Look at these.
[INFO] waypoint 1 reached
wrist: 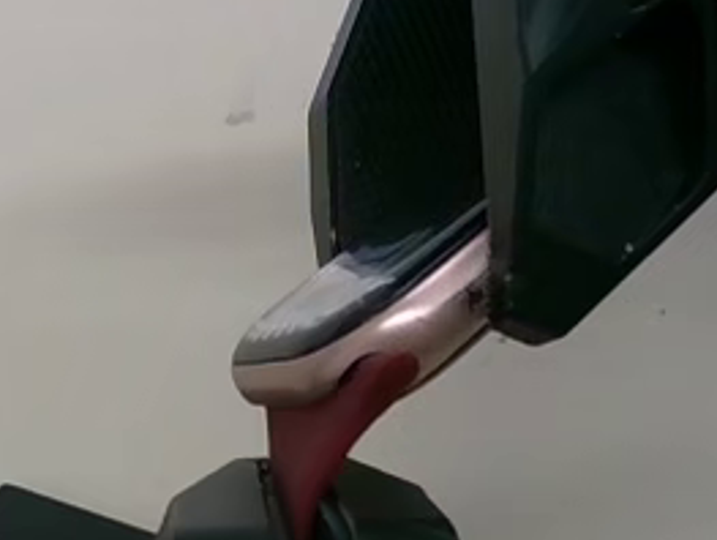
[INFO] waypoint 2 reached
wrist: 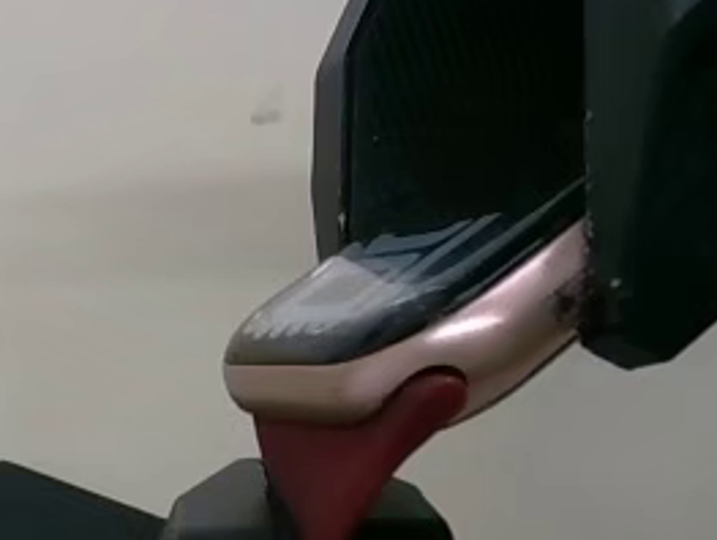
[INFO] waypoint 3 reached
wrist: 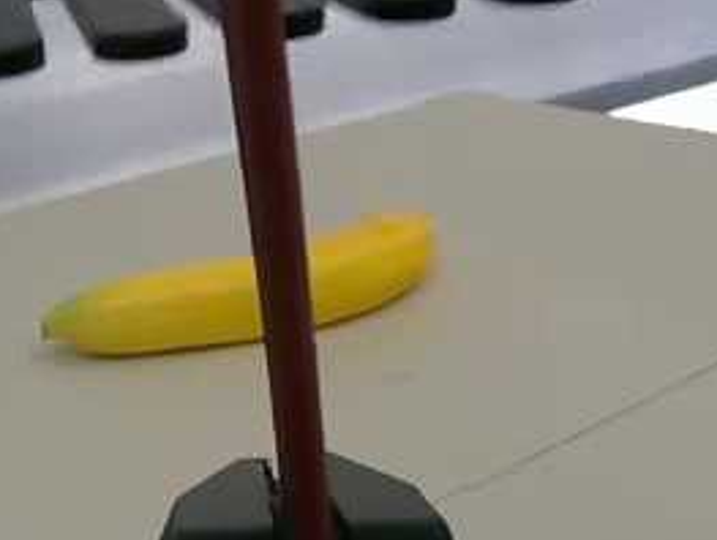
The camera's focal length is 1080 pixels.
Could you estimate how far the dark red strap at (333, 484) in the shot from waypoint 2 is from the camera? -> The camera is 0.073 metres from the dark red strap at (333, 484) in the shot from waypoint 2.
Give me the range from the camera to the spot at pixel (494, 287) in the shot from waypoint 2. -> Looks like 0.074 metres.
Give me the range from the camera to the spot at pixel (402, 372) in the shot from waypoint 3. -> Roughly 0.407 metres.
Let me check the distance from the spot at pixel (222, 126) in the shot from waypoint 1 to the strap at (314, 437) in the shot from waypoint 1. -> ~0.263 metres
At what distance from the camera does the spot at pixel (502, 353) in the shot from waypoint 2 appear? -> Looks like 0.072 metres.
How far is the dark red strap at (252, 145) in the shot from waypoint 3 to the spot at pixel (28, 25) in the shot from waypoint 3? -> ~0.017 metres
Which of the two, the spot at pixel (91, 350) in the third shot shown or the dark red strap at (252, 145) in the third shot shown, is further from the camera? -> The spot at pixel (91, 350) in the third shot shown is farther.
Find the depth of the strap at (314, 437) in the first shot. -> About 0.084 metres.
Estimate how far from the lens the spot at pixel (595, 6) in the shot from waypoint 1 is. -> Close to 0.081 metres.
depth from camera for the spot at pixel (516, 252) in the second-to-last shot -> 0.076 metres.
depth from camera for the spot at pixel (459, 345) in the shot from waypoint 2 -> It's 0.071 metres away.
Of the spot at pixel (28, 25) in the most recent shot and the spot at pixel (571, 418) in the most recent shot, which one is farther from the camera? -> That would be the spot at pixel (571, 418) in the most recent shot.
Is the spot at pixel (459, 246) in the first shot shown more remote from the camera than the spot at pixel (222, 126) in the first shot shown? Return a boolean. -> False
